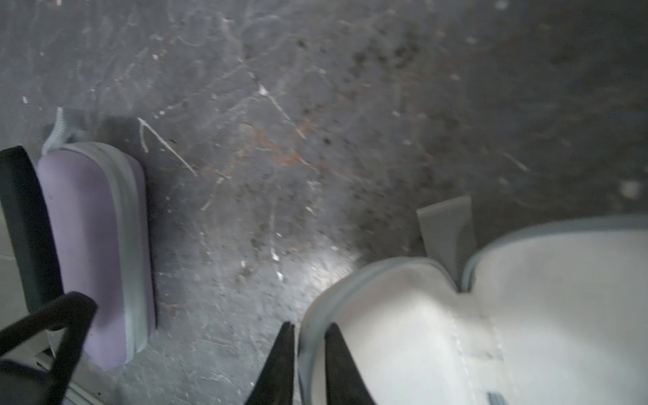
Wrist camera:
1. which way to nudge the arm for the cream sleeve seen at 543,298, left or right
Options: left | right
right
